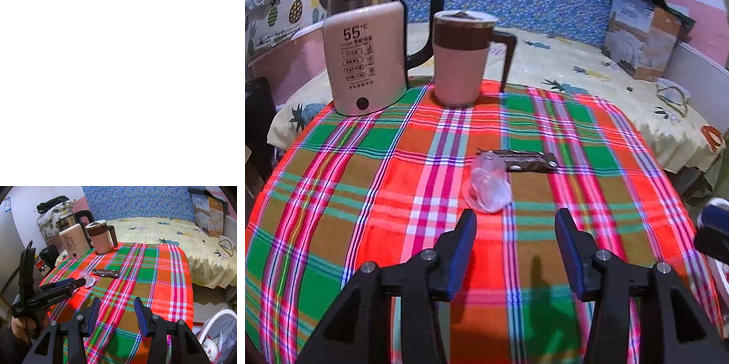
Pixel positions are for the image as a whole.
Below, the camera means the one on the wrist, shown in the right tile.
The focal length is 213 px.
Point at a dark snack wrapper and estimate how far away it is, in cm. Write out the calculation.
Pixel: (529, 161)
Edge pixels: (524, 172), (525, 151)
Size in pixels = √((525 − 524)² + (172 − 151)²) = 21 px
Physical size ≈ 2.3 cm
Distance = focal length × physical size ÷ size in pixels = 213 × 2.3 ÷ 21 = 23.3 cm
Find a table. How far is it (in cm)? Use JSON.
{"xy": [345, 232], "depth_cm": 13.3}
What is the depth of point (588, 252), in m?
0.079
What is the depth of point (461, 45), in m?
0.235
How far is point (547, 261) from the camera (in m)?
0.160
